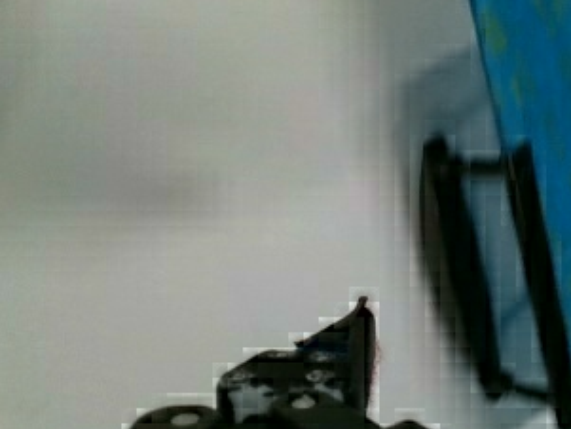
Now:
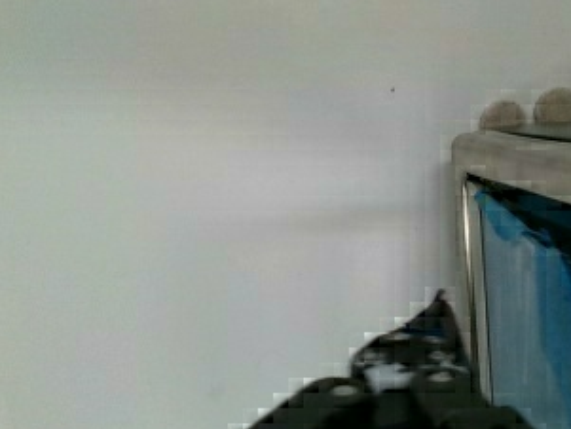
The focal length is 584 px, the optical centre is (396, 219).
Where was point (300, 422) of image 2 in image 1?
on the gripper
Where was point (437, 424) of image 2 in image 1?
on the gripper
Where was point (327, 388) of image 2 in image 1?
on the gripper
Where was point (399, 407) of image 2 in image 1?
on the gripper
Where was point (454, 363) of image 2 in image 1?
on the gripper
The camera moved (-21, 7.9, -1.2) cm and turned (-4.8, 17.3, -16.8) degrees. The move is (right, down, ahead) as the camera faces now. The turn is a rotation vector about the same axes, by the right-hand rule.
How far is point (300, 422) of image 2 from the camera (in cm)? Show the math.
Match in image 1: it moves with the camera, so can't triangulate
Depth ~ 9.6 cm
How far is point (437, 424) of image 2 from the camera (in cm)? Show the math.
Match in image 1: it moves with the camera, so can't triangulate
Depth ~ 9.2 cm
